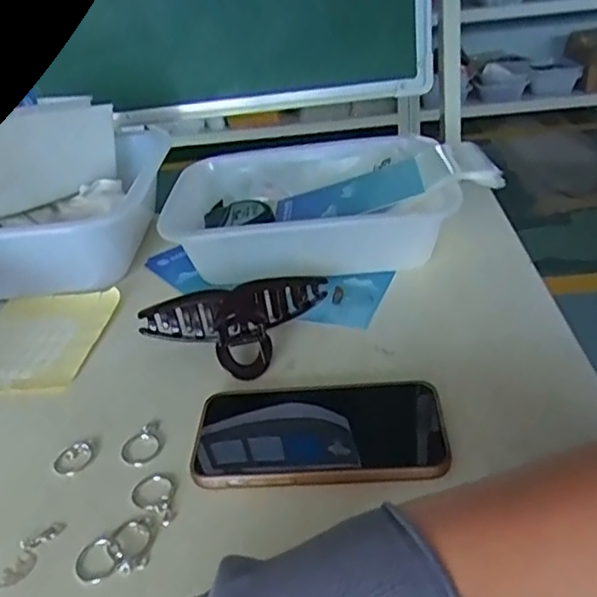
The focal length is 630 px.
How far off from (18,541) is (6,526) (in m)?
0.017

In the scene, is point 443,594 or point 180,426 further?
point 180,426

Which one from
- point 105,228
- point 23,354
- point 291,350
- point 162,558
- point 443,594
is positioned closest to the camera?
point 443,594

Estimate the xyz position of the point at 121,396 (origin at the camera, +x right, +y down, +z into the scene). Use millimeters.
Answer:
(-123, 68, 439)

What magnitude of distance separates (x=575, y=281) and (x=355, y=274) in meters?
1.786

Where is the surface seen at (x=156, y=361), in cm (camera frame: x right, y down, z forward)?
(-10.4, 4.6, 46.5)

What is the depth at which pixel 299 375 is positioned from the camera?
0.436 metres

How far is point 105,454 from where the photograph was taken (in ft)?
1.300

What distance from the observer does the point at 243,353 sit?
47.1cm

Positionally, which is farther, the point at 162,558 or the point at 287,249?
the point at 287,249

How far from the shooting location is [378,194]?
1.834 ft

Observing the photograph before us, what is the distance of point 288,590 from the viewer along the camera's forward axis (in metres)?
0.199

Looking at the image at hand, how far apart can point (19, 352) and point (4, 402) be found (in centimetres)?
6.9

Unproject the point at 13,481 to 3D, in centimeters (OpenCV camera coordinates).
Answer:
(-17.4, 11.2, 38.7)

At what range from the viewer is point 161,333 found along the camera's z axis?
487 mm

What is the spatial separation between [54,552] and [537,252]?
2677 millimetres

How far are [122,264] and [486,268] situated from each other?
0.320 meters

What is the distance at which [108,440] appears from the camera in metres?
0.404

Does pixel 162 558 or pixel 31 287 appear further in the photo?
pixel 31 287

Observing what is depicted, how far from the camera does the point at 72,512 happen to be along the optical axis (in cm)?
35.9

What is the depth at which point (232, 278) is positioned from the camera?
55.8cm

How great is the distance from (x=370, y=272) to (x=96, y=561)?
0.319m

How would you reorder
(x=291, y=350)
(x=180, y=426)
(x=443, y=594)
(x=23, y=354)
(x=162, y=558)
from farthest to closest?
(x=23, y=354)
(x=291, y=350)
(x=180, y=426)
(x=162, y=558)
(x=443, y=594)
